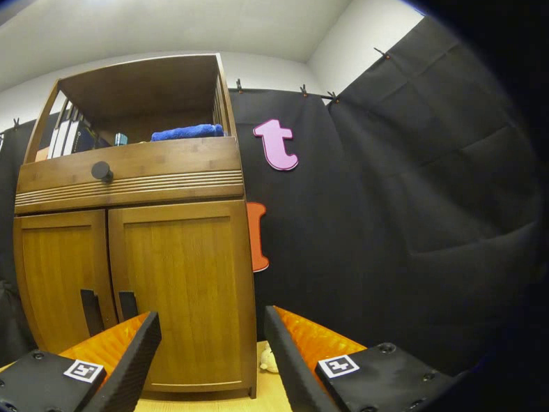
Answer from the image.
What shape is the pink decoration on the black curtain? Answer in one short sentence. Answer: It is shaped like a lowercase letter t.
If I'm looking through this camera, how far away is the spot at pixel column 338, row 176 in m? Answer: 1.181 metres
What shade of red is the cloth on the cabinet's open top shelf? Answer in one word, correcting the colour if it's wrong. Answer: Blue
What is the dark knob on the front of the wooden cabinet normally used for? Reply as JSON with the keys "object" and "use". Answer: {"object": "knob", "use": "pulling the drawer open"}
Tell me how far into the scene the spot at pixel column 183, row 153 sits, measured from the camera. [m] Answer: 0.447 metres
What's the depth to the tall honey-brown wooden shoe cabinet near column 136, row 238 in m? Answer: 0.387 metres
